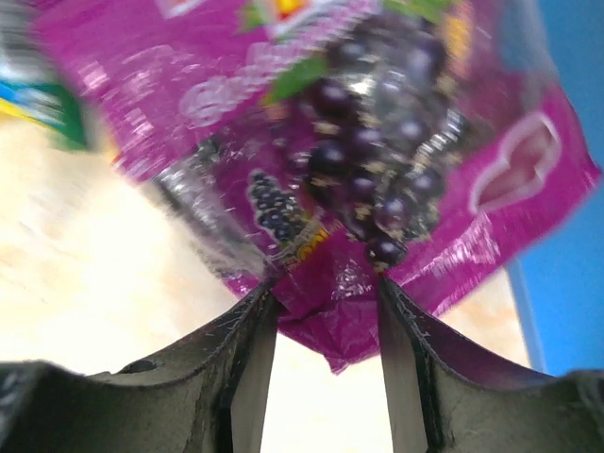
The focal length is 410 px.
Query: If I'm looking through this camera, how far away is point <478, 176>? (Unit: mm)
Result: 132 mm
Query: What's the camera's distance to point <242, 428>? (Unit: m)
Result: 0.093 m
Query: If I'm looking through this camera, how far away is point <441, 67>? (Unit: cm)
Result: 12.1 cm
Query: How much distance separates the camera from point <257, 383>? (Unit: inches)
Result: 4.3 in
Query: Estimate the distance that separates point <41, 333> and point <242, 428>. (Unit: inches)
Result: 4.8 in
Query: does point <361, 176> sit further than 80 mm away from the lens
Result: yes
